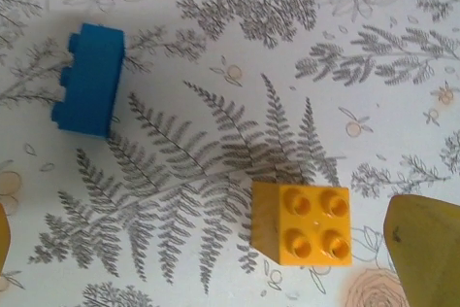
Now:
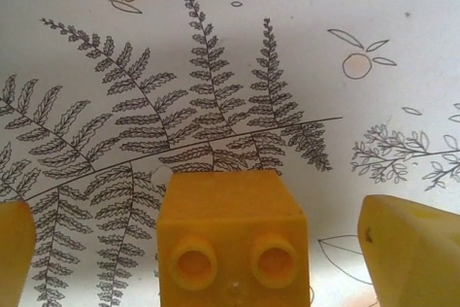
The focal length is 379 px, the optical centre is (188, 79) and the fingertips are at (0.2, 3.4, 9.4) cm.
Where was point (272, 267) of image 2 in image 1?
[337, 212]
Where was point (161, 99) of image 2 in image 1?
[249, 136]
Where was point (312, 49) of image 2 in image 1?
[330, 117]
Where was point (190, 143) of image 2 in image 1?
[264, 164]
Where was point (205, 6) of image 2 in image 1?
[275, 86]
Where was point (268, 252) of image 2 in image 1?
[338, 202]
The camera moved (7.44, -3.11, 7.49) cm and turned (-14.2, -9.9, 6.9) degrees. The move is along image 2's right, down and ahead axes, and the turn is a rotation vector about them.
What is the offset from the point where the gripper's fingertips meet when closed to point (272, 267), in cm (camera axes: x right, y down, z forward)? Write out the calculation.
Same point in image 1: (337, 212)
Lens distortion: small
Without the rotation = (337, 212) rotated by (14.2, 9.9, -6.9) degrees = (419, 97)
Parallax in y = 97 - 267 = -170 px
Pixels from centre = 97 - 79 = 18 px
Depth = (focal length * move down - pixels from centre * move ahead) / parallax = (379 * (-3.11) - 18 * 7.49) / (-170) = (-1178.69 - 134.82) / (-170) = -1313.51 / (-170) = 7.7 cm
Right of the camera = (x - centre x) * depth / focal length = (272 - 188) * 7.7 / 379 = 1.7 cm
Down from the camera = (y - centre y) * depth / focal length = (267 - 79) * 7.7 / 379 = 3.8 cm
Offset = (right, down, depth) - fingertips = (1.7, 3.8, 7.7) - (0.2, 3.4, 9.4) = (1.5, 0.4, -1.7) cm
Between the fingers? yes
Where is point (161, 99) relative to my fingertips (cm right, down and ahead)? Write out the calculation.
Same point in image 1: (249, 136)
Lens distortion: small
Without the rotation = (249, 136) rotated by (14.2, 9.9, -6.9) degrees = (320, 30)
Parallax in x = 320 - 161 = 159 px
Pixels from centre = 320 - 188 = 132 px
Depth = (focal length * move right - pixels from centre * move ahead) / parallax = (379 * 7.44 - 132 * 7.49) / 159 = (2819.76 - 988.68) / 159 = 1831.08 / 159 = 11.5 cm
Right of the camera = (x - centre x) * depth / focal length = (161 - 188) * 11.5 / 379 = -0.8 cm
Down from the camera = (y - centre y) * depth / focal length = (99 - 79) * 11.5 / 379 = 0.6 cm
Offset = (right, down, depth) - fingertips = (-0.8, 0.6, 11.5) - (0.2, 3.4, 9.4) = (-1.0, -2.8, 2.1) cm
Between the fingers? no
